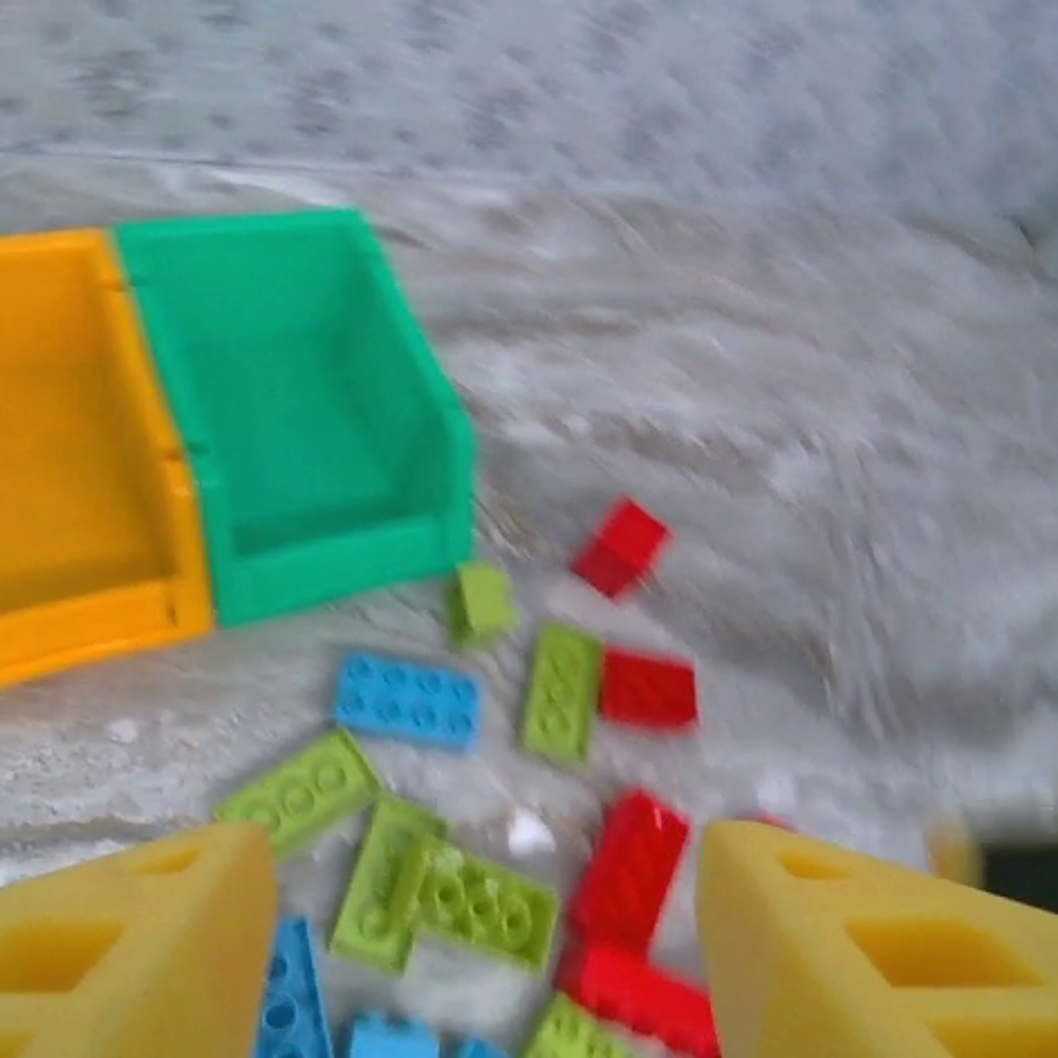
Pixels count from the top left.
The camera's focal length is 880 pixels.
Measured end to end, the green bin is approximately 18.4 cm.
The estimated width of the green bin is 11.8 cm.
